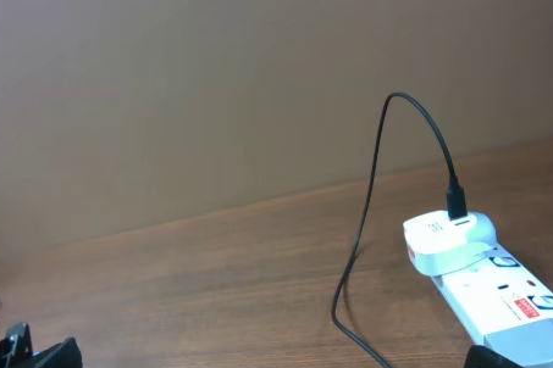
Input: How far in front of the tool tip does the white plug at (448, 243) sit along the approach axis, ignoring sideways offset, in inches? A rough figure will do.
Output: 8
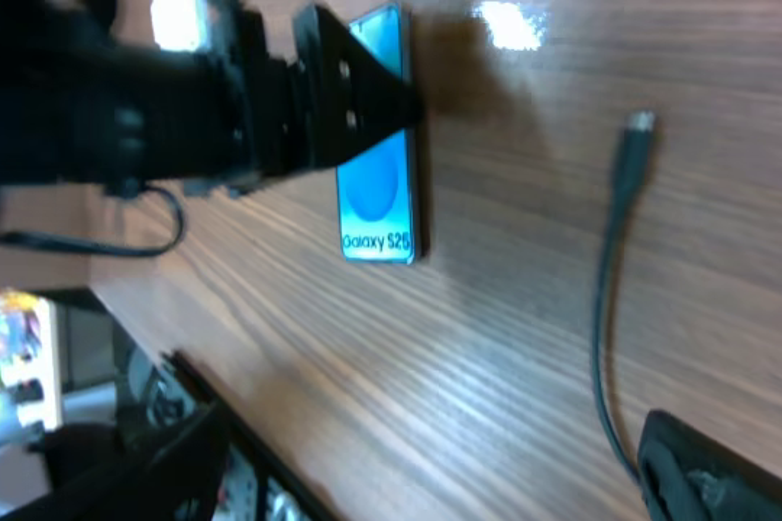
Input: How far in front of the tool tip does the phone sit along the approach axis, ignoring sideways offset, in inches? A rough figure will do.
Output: 8
